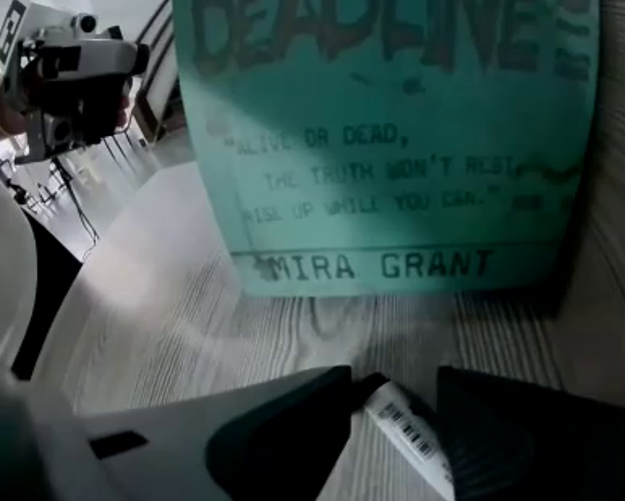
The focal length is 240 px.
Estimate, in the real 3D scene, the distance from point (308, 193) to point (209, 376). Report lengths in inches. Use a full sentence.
A string stretched from point (308, 193) to point (209, 376) would measure 4.6 inches.

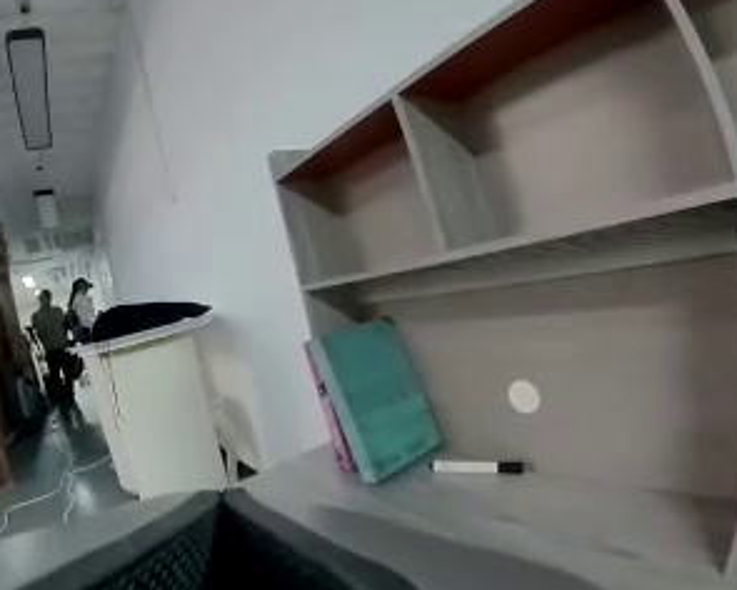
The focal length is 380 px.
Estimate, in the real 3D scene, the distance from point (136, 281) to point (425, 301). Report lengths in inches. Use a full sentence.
A string stretched from point (136, 281) to point (425, 301) would measure 92.2 inches.

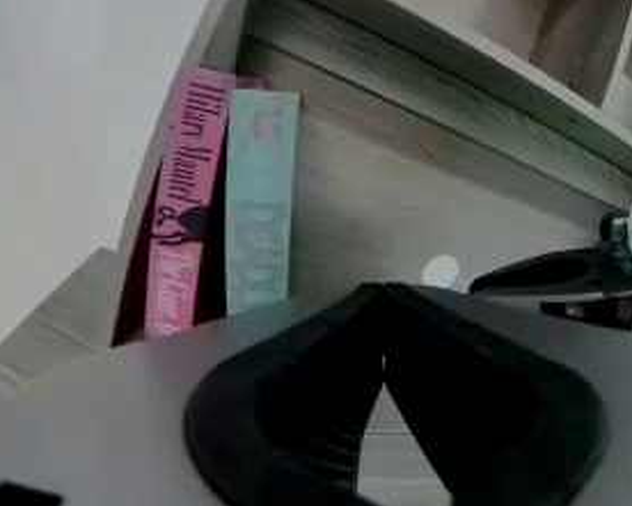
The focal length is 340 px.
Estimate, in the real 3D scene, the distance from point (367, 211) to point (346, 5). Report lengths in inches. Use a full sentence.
A string stretched from point (367, 211) to point (346, 5) would measure 8.5 inches.

